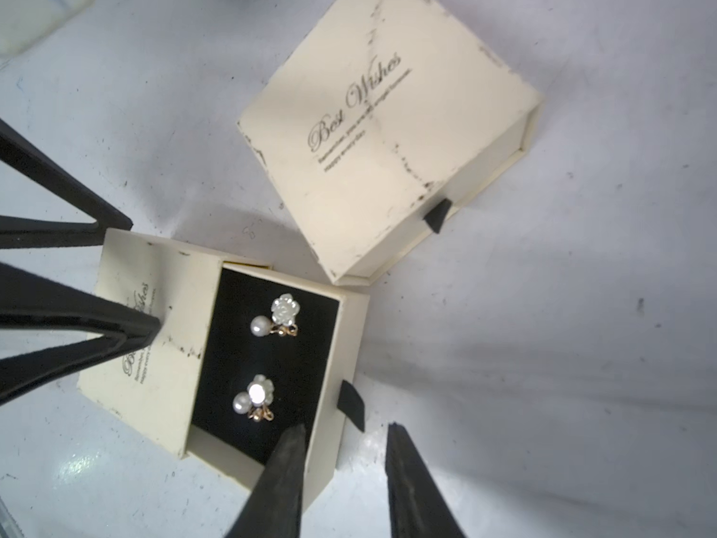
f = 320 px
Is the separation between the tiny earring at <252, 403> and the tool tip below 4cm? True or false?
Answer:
false
